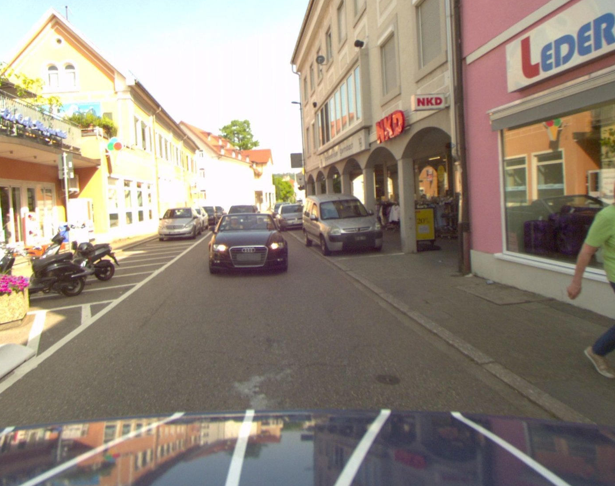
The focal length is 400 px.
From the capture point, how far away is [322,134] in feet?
65.0

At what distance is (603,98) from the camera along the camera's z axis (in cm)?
477

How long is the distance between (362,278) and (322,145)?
12.2 m

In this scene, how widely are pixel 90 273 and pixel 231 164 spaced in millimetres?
58498

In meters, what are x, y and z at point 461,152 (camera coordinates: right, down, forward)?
(2.72, -1.66, 7.63)

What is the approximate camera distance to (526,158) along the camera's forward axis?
6.80 meters

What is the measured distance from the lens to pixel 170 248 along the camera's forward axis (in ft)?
52.2

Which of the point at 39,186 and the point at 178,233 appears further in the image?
the point at 178,233

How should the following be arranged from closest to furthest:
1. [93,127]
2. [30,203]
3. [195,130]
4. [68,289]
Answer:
[68,289] < [30,203] < [93,127] < [195,130]

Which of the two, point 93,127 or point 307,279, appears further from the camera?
point 93,127

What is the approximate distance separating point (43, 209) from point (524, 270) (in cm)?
1479

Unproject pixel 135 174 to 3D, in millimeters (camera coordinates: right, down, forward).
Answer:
(-9560, -3735, 20731)

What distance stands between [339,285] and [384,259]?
3.25m

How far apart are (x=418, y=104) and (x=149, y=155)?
20.4m

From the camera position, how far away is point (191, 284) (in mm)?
8485

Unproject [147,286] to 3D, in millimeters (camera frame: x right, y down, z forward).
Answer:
(-3511, 947, 8394)

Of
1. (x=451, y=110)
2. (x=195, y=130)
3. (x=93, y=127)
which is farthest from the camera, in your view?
(x=195, y=130)

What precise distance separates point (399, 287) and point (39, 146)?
1239 centimetres

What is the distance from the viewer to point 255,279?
29.0ft

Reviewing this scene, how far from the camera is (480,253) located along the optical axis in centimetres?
762

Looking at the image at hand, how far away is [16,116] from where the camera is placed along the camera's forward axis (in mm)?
10803

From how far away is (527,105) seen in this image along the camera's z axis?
6.07m

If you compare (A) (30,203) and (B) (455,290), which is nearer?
(B) (455,290)
